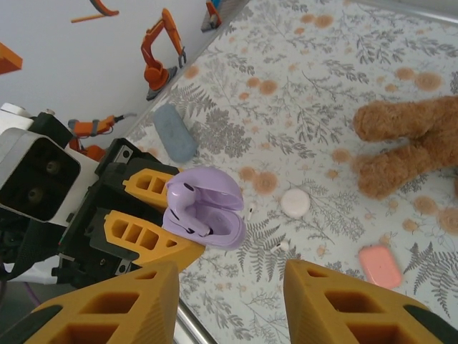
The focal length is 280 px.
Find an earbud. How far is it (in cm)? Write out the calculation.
Pixel: (182, 195)
Edges: (176, 184), (194, 232)
Size in pixels = √((194 − 176)² + (232 − 184)²) = 51 px
Real size ≈ 2.9 cm
Depth = focal length × real size / size in pixels = 280 × 2.9 / 51 = 15.9 cm
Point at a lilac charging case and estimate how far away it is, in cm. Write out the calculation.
Pixel: (218, 202)
Edges: (202, 244), (209, 167)
Size in pixels = √((209 − 202)² + (244 − 167)²) = 77 px
Real size ≈ 4.4 cm
Depth = focal length × real size / size in pixels = 280 × 4.4 / 77 = 16.0 cm
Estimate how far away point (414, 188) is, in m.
0.440
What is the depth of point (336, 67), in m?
0.576
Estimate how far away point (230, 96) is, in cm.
64.1
